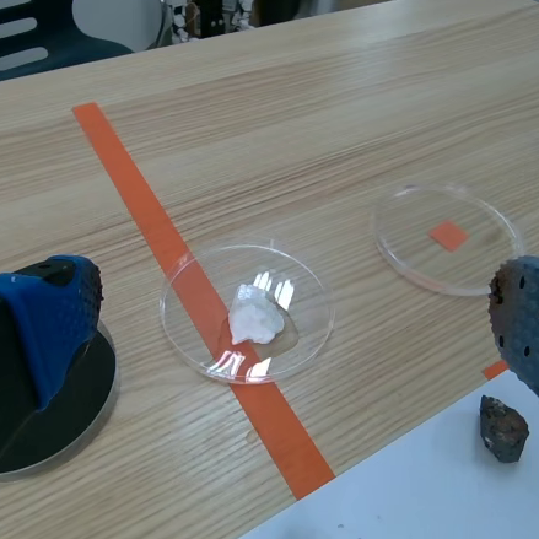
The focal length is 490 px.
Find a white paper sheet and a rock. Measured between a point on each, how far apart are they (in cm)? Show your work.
White paper sheet: at (430, 499), depth ≈ 20.2 cm
Rock: at (504, 427), depth ≈ 20.4 cm
Difference in the image plane ≈ 4.4 cm
Depth difference = 20.4 - 20.2 = 0.2 cm
Straight-line distance = √(difference in the image plane² + depth difference²) = √(4.4² + 0.2²) = 4.4 cm
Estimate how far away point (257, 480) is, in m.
0.204
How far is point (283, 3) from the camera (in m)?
1.231
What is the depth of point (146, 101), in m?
0.382
